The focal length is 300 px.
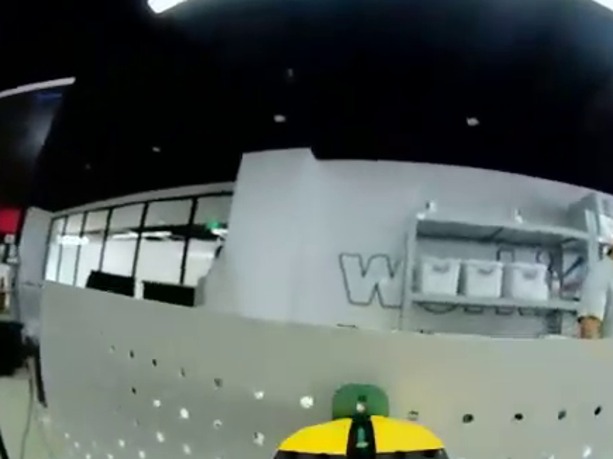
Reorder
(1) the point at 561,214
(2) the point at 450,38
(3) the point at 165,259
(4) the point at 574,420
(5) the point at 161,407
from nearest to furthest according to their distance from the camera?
(4) the point at 574,420, (5) the point at 161,407, (2) the point at 450,38, (1) the point at 561,214, (3) the point at 165,259

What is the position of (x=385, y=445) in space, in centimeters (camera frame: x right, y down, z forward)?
(2.2, 6.5, 7.1)

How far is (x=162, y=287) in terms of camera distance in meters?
3.268

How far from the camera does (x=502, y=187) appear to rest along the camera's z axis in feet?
7.908

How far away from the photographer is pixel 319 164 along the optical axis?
9.867 feet

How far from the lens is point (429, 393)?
10.8cm

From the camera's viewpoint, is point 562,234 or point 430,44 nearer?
point 430,44

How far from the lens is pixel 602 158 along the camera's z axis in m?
1.784

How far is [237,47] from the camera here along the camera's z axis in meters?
1.866

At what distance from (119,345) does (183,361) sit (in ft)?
0.229

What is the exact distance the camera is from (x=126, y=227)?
14.173 ft

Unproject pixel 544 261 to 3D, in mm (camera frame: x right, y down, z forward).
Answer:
(2171, 208, 2105)

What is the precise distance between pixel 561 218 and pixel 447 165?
130.1 centimetres

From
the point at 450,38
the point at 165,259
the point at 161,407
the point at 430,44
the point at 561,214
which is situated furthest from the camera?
the point at 165,259

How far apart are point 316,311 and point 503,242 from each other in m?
1.789

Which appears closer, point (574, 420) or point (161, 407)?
point (574, 420)

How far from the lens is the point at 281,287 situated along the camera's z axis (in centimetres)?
256.7

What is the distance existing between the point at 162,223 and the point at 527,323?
182.98 inches

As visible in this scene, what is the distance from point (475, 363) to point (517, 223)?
88.22 inches

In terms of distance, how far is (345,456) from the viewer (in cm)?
6.7

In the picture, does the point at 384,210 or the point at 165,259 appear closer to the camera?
the point at 384,210

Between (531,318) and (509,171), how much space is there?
148.0 cm

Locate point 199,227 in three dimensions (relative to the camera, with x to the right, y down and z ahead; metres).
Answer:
(-1.435, -0.068, 3.830)
